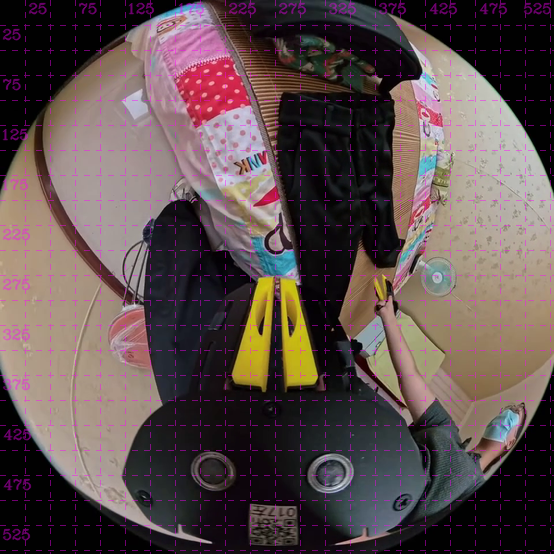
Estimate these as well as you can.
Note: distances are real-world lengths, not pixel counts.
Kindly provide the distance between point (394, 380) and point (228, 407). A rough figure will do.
283 cm
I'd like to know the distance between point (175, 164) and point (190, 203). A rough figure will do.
28 cm
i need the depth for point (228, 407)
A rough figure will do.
5 cm
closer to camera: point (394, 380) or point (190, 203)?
Point (190, 203)
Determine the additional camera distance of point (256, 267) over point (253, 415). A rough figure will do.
47 cm
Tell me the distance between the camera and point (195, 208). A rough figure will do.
85 cm
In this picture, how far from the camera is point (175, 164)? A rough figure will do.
70 cm
